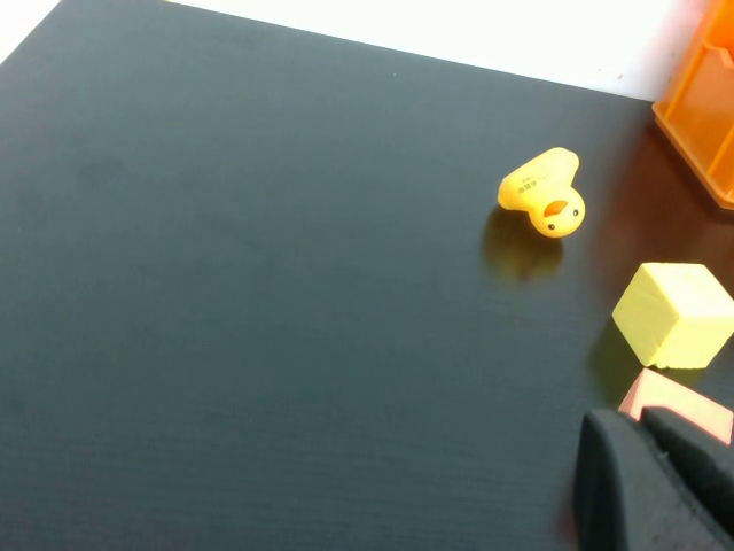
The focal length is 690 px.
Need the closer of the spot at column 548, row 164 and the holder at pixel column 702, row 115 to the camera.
The spot at column 548, row 164.

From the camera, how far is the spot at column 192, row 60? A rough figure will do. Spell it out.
Forty-eight centimetres.

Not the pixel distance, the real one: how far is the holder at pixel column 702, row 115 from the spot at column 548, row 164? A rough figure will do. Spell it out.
Nineteen centimetres.

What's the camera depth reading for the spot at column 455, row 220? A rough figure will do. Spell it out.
Thirty-nine centimetres.

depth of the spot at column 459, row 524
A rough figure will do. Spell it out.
Twenty-five centimetres.

